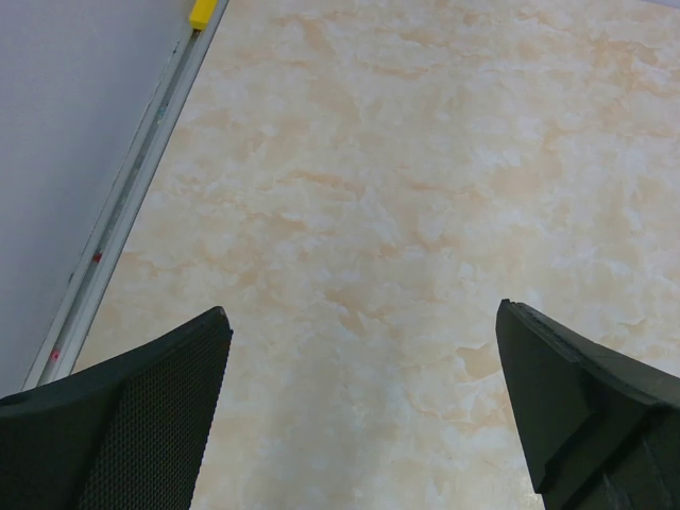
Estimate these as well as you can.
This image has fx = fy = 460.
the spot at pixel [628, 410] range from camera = 7 centimetres
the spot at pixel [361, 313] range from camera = 40 centimetres
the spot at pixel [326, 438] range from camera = 36 centimetres
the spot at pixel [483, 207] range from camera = 43 centimetres
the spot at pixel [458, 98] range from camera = 47 centimetres
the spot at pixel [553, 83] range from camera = 48 centimetres
